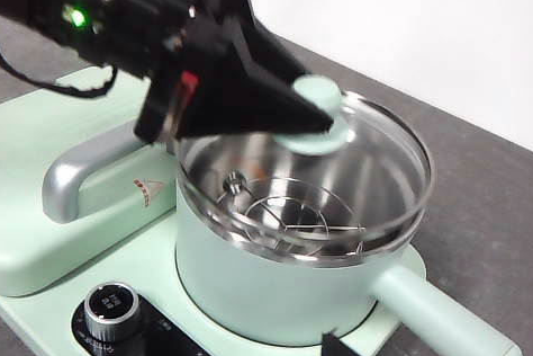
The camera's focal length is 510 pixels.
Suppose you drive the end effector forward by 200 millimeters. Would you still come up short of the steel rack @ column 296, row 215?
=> yes
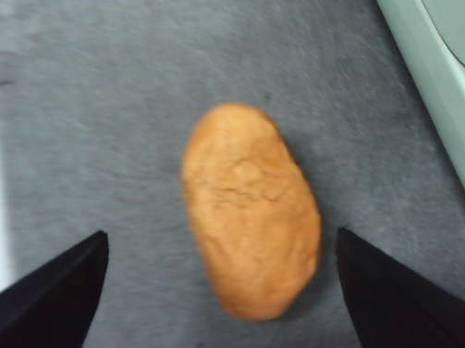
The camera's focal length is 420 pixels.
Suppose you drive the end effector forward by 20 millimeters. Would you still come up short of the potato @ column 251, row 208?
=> yes
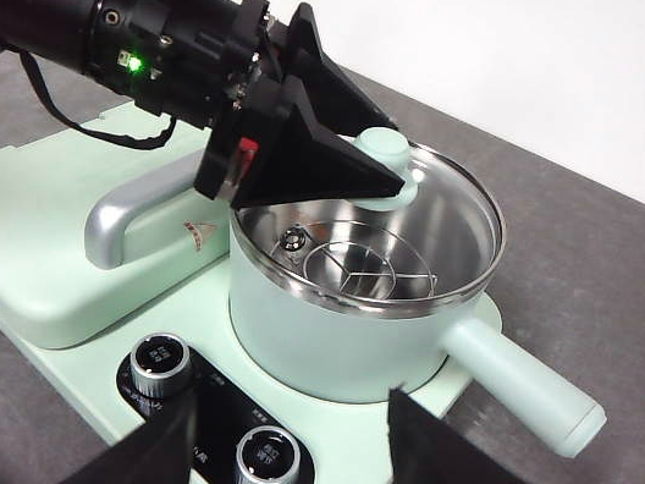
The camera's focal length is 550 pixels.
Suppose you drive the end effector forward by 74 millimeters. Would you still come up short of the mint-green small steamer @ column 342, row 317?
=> yes
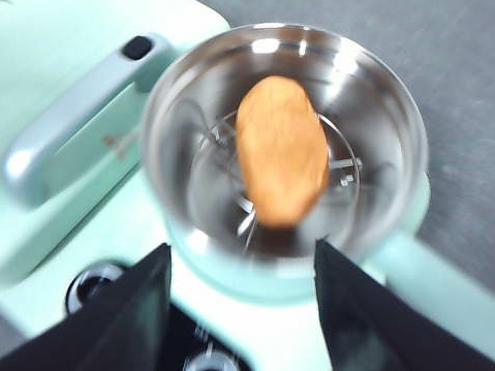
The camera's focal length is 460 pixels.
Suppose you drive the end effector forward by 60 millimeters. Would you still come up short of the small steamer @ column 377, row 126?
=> yes
